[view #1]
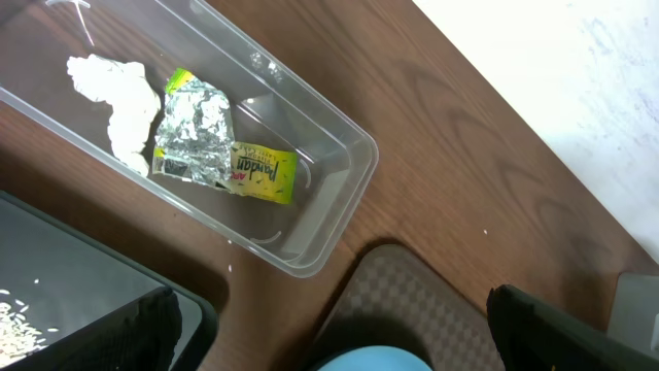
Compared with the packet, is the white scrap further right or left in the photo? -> Left.
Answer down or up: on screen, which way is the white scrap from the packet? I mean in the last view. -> Up.
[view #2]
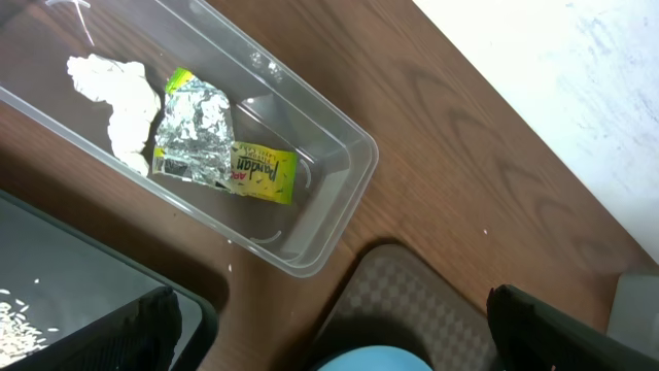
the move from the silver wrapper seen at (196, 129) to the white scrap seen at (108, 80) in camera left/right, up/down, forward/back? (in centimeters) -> Left: 6 centimeters, up: 3 centimeters, back: 3 centimeters.
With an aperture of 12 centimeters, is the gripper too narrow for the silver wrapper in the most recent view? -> No.
